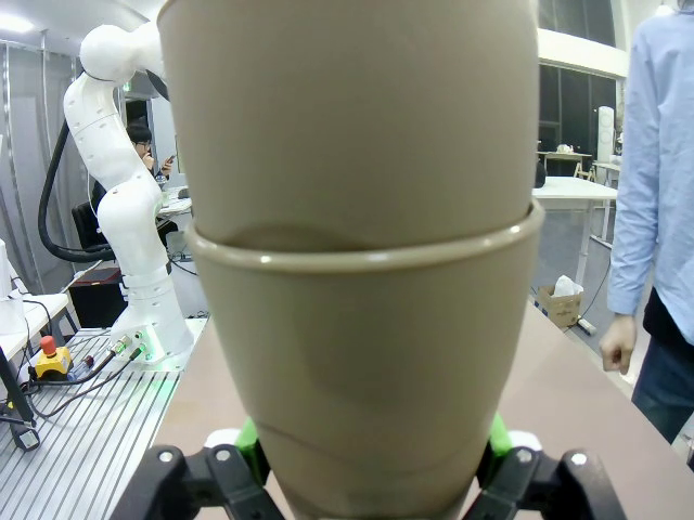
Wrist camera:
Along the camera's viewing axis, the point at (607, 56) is four hundred sixty-six centimetres out.
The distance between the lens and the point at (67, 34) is two hundred sixty-nine centimetres.
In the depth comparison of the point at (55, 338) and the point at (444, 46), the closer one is the point at (444, 46).
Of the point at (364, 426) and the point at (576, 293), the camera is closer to the point at (364, 426).
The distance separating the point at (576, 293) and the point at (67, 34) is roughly five hundred five centimetres.
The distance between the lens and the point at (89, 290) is two hundred centimetres.
